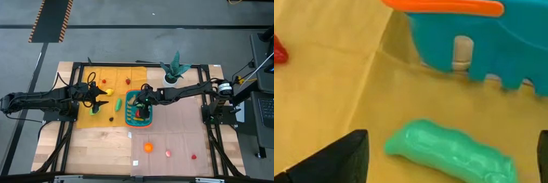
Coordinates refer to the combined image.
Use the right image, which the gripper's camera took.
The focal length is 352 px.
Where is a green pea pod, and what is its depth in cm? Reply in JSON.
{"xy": [453, 160], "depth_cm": 21.3}
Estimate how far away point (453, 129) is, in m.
0.225
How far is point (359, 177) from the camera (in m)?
0.093
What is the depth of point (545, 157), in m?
0.101
